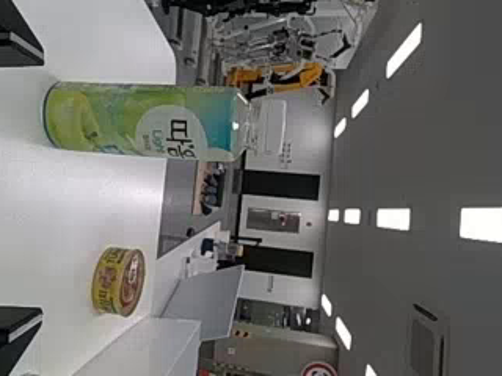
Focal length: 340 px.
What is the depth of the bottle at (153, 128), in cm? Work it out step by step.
True size ≈ 5.0 cm
Edge pixels: (152, 155), (155, 86)
Apparent size = √((155 − 152)² + (155 − 86)²) = 69 px
Distance from the camera = focal length × true size / apparent size = 340 × 5.0 / 69 = 24.6 cm
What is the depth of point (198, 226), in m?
5.112
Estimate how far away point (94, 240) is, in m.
0.367
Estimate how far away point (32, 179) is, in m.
0.263
